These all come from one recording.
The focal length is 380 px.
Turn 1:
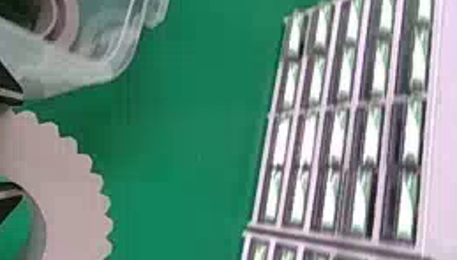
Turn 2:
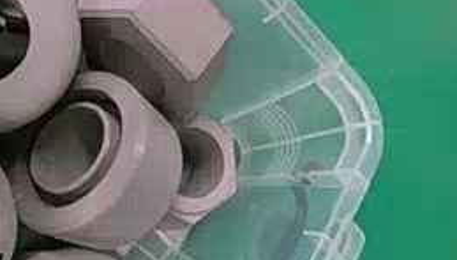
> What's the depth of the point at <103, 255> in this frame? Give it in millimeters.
approx. 221 mm
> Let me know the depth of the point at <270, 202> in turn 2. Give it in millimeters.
approx. 259 mm
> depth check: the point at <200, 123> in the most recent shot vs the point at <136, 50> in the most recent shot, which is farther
the point at <200, 123> in the most recent shot
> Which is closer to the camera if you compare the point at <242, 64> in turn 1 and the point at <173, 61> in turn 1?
the point at <173, 61> in turn 1
